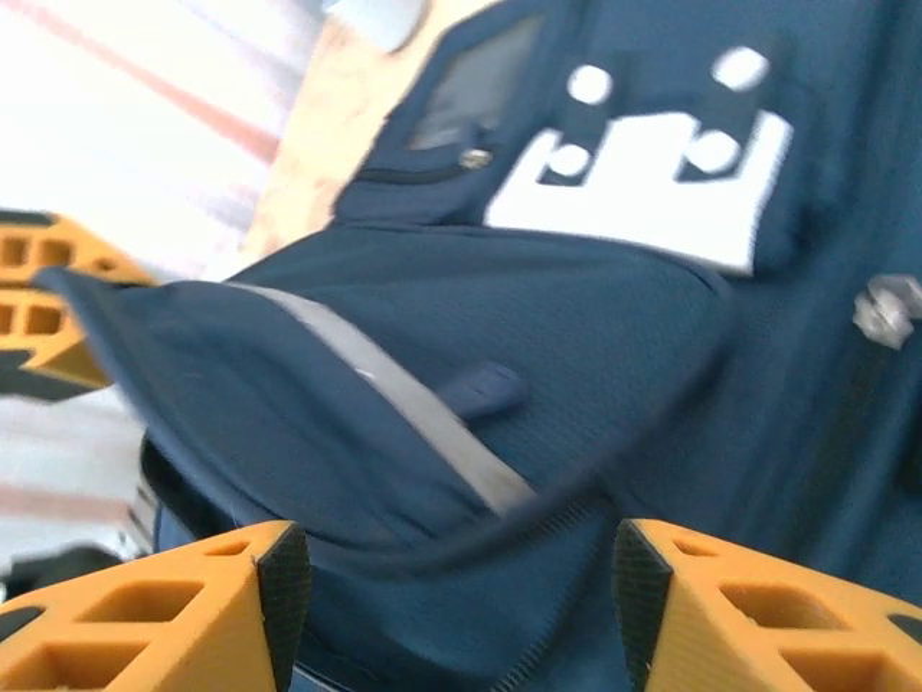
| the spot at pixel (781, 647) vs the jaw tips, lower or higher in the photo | lower |
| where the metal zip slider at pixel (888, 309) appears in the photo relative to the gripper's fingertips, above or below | above |
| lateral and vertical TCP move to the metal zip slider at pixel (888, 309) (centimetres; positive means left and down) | [-11, -2] |
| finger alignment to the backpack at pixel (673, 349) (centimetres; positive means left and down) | [-6, -1] |
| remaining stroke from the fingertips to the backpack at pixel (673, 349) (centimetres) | 7 |
